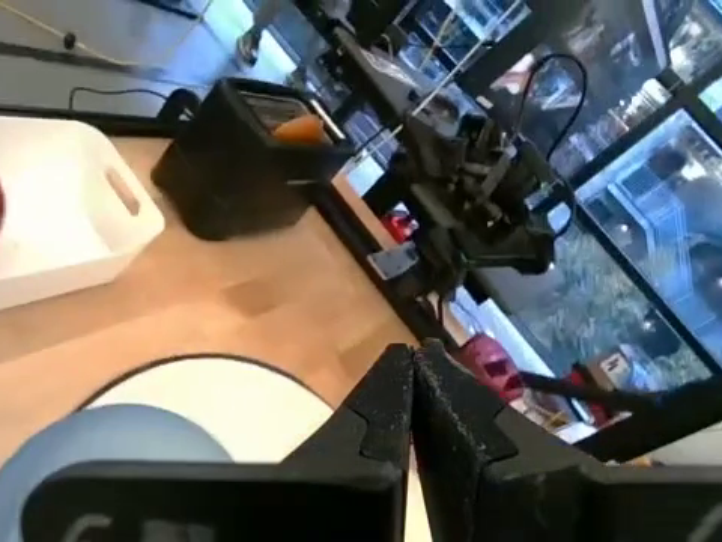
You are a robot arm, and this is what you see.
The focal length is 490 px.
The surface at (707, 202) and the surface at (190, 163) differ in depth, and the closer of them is the surface at (190, 163).
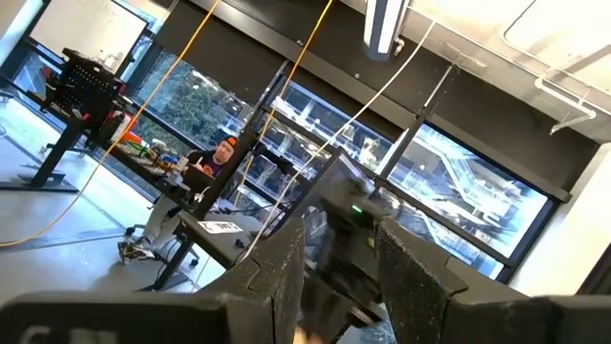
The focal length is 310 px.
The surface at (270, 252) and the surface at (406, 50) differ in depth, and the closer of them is the surface at (270, 252).
